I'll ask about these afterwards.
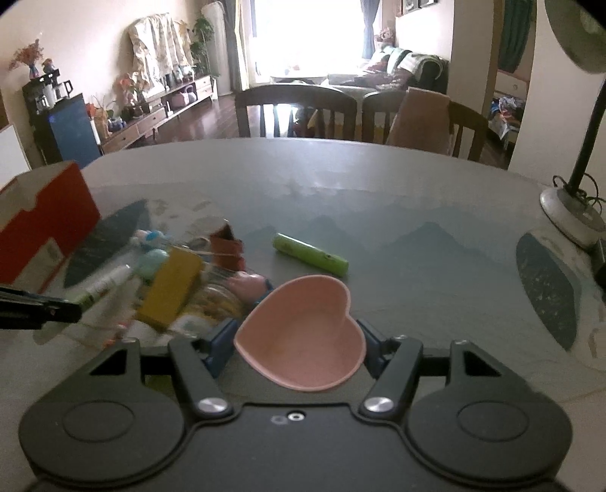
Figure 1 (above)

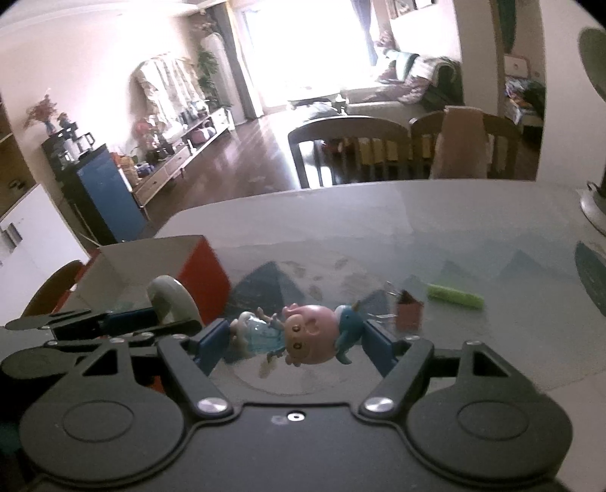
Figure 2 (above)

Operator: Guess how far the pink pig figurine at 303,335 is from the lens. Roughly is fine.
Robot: The pink pig figurine at 303,335 has a depth from the camera of 5in.
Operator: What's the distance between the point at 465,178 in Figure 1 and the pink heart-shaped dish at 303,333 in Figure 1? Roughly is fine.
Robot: A straight line from the point at 465,178 in Figure 1 to the pink heart-shaped dish at 303,333 in Figure 1 would be 17in long.
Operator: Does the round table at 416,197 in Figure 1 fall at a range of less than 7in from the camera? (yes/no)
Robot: No
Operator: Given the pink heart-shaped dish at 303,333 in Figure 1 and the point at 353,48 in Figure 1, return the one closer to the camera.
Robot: Checking the pink heart-shaped dish at 303,333 in Figure 1 against the point at 353,48 in Figure 1, the one with less depth is the pink heart-shaped dish at 303,333 in Figure 1.
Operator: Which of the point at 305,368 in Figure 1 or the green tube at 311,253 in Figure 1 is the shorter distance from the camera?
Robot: In the comparison between the point at 305,368 in Figure 1 and the green tube at 311,253 in Figure 1, the closer to the camera is the point at 305,368 in Figure 1.
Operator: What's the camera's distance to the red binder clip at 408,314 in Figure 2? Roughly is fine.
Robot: The estimated depth of the red binder clip at 408,314 in Figure 2 from the camera is 12in.
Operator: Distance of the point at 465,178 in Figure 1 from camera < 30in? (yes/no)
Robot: Yes
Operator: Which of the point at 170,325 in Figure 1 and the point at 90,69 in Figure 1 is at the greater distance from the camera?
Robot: Between the point at 90,69 in Figure 1 and the point at 170,325 in Figure 1, the one that lies farther from the camera is the point at 90,69 in Figure 1.
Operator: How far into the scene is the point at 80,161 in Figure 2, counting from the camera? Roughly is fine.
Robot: The distance between the camera and the point at 80,161 in Figure 2 comes out to 65in.
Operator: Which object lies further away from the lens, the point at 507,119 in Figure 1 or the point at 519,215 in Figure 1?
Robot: Comparing the point at 507,119 in Figure 1 with the point at 519,215 in Figure 1, the object at greater depth is the point at 507,119 in Figure 1.
